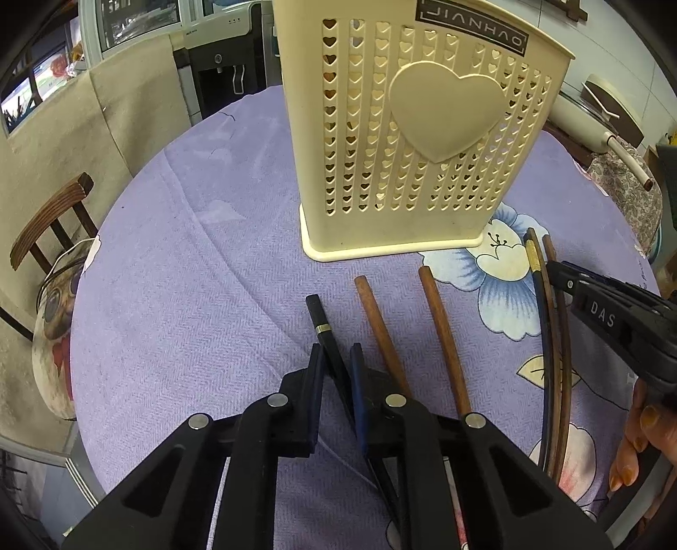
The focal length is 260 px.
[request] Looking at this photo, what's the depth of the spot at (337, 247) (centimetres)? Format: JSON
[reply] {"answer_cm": 15.6}
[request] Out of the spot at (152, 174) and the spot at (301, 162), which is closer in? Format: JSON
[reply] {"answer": "spot at (301, 162)"}
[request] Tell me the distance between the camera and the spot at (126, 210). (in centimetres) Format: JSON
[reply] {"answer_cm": 19.9}
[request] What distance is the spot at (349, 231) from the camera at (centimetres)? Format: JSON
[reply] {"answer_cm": 14.7}
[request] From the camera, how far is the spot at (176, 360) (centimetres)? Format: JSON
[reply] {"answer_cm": 12.4}
